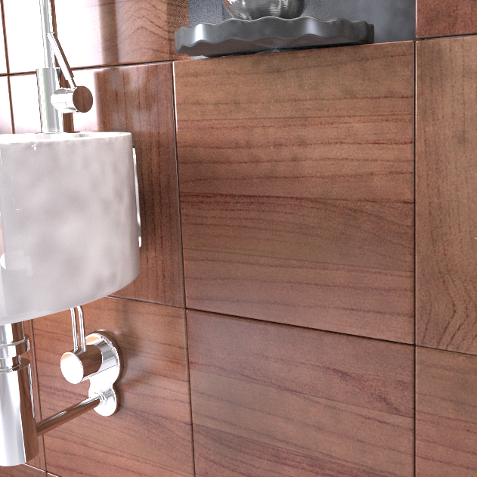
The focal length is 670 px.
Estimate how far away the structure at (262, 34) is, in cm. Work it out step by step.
Edges: (175, 41), (372, 24)
True size ≈ 22.2 cm
Apparent size = √((372 - 175)² + (41 - 24)²) = 198 px
Distance = focal length × true size / apparent size = 670 × 22.2 / 198 = 75.1 cm
